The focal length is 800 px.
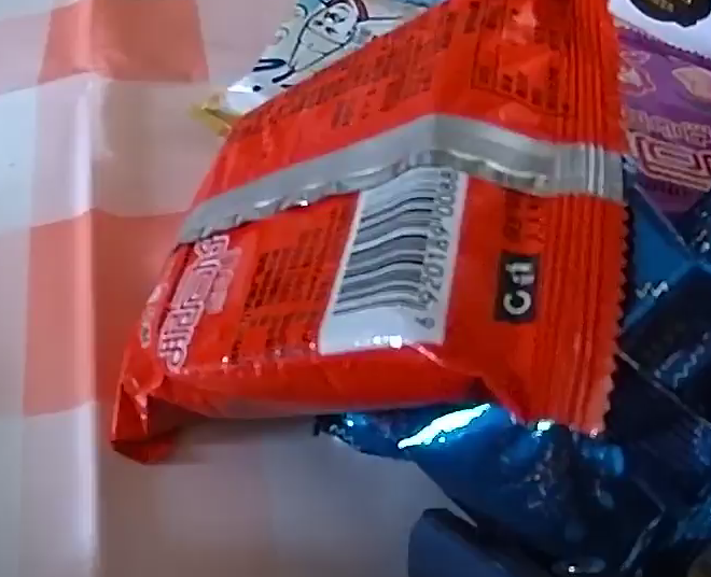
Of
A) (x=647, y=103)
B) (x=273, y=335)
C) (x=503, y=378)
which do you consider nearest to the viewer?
(x=503, y=378)

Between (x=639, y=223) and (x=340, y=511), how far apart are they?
0.082 metres

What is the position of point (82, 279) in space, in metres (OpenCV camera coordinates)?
(-0.066, -0.002, 0.187)

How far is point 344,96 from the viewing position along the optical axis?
0.155 metres

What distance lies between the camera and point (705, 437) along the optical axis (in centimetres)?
12.2

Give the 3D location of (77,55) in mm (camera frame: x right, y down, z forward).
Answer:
(-86, -76, 239)

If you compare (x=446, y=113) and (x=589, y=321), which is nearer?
(x=589, y=321)

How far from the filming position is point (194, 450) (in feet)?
0.539

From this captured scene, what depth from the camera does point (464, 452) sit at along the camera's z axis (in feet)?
0.412

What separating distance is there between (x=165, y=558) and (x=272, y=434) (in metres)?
0.035

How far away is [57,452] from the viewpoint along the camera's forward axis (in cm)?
16.1

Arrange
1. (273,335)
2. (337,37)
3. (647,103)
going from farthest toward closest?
(337,37) > (647,103) > (273,335)

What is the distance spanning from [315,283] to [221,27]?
15.9 centimetres

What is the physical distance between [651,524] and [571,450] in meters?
0.024

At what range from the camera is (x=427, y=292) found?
0.117 m

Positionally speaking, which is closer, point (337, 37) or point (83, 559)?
point (83, 559)

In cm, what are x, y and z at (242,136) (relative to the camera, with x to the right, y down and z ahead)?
(-2.4, -3.3, 17.1)

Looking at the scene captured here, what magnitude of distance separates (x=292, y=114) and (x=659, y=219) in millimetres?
78

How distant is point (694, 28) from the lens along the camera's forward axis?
0.251m

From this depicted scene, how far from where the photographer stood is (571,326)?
11.1 cm

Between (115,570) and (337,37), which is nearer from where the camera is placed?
(115,570)

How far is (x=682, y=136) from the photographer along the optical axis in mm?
191

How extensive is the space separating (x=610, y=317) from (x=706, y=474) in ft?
0.122
